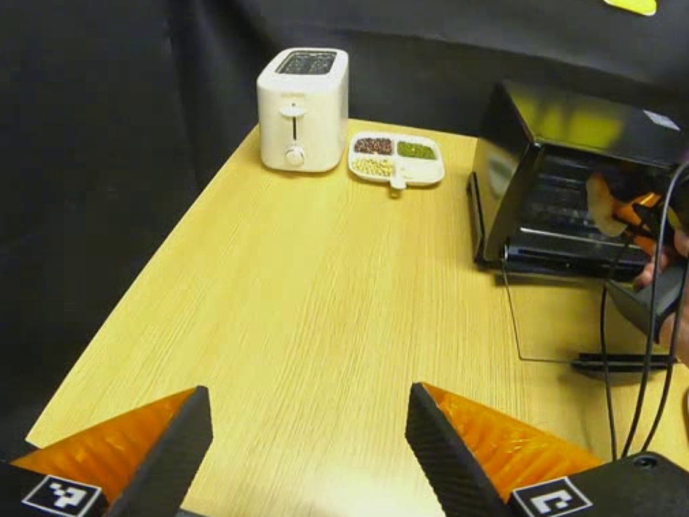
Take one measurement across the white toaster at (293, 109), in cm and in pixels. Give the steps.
True span ≈ 11.9 cm
Edges: (258, 109), (347, 109)
Span in the image = 347 − 258 = 89 px
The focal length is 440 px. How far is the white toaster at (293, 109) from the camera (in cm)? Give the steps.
Depth = focal length × true span ÷ span in the image = 440 × 11.9 ÷ 89 = 58.8 cm
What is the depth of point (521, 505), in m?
0.066
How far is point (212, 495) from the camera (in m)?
0.269
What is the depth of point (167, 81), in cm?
76.3
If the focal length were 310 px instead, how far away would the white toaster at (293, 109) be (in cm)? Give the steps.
Depth = focal length × true span ÷ span in the image = 310 × 11.9 ÷ 89 = 41.4 cm
